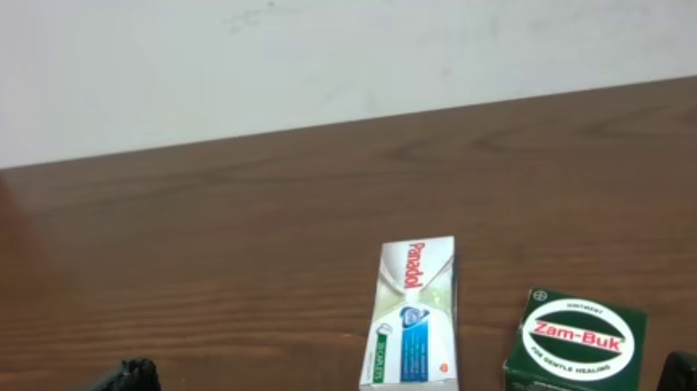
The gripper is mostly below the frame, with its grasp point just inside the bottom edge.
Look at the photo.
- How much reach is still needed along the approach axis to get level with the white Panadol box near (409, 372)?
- 0.131 m
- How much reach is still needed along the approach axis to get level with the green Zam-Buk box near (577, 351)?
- 0.133 m
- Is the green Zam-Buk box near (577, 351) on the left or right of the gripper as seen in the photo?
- Right
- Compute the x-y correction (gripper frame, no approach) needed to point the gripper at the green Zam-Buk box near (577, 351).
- 0.093 m to the right, 0.114 m down
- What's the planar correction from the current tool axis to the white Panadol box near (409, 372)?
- 0.008 m to the right, 0.127 m down
